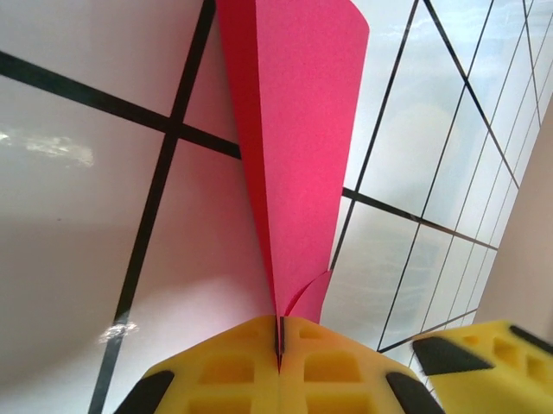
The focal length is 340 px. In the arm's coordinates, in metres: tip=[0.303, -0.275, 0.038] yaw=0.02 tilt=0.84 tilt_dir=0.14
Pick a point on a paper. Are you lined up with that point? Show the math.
Paper: pixel (295, 52)
Spot straight below the gripper: (214, 291)
Gap right in the image ≈ 0.032 m
Gap up in the image ≈ 0.072 m
Image right, in the arm's axes = (cos(yaw), sin(yaw)) = (cos(0.02), sin(0.02)) = (1.000, 0.020)
Image up, in the arm's axes = (-sin(yaw), cos(yaw)) = (-0.020, 1.000)
Move = gap right × image right + gap up × image up = 0.032 × (1.000, 0.020) + 0.072 × (-0.020, 1.000) = (0.031, 0.073) m
New position = tip + move = (0.303, -0.275) + (0.031, 0.073) = (0.334, -0.202) m
Length of the move = √(0.031² + 0.073²) = 0.079 m
Lined up (within 0.02 m)? 0.079 ≥ 0.02, so no
